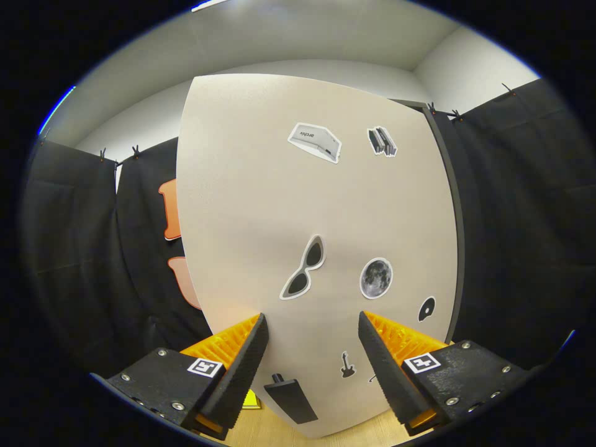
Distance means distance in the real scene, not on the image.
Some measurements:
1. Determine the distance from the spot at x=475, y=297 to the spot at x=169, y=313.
The estimated distance from the spot at x=169, y=313 to the spot at x=475, y=297 is 159.1 cm.
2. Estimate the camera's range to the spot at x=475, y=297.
The camera sees the spot at x=475, y=297 at a depth of 70.3 cm.
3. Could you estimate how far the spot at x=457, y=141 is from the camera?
The range from the camera to the spot at x=457, y=141 is 80.0 cm.
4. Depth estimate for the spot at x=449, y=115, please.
The depth of the spot at x=449, y=115 is 83.6 cm.
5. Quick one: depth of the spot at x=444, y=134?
The distance between the camera and the spot at x=444, y=134 comes out to 81.0 cm.
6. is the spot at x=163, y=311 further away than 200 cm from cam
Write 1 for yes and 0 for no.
0
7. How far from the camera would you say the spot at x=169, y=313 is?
The depth at the spot at x=169, y=313 is 77.1 cm.
